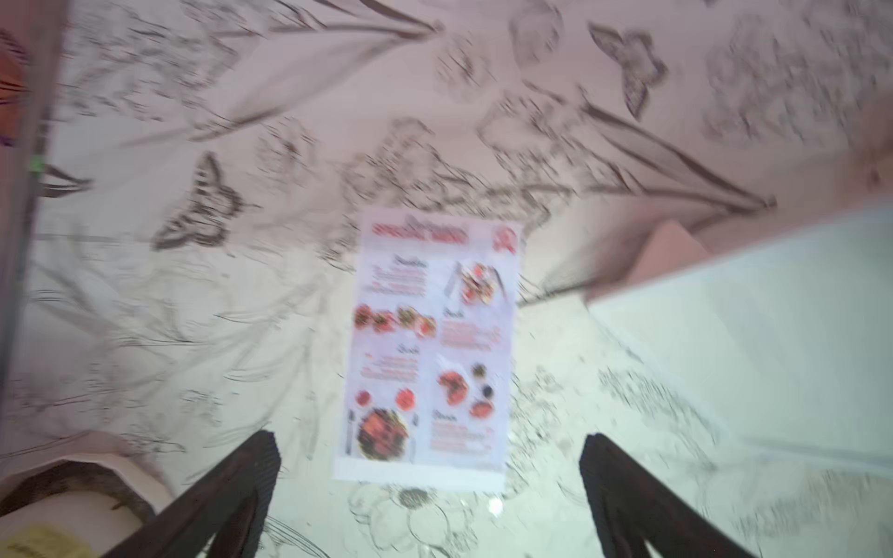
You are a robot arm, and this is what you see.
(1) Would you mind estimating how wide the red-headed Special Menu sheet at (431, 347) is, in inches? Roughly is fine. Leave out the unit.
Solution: 5
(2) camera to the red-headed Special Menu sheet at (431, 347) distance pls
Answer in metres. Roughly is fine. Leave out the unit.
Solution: 0.26
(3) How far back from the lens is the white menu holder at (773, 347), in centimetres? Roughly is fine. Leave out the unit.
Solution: 18
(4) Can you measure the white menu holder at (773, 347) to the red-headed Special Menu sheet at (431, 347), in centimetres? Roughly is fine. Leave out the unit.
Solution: 22
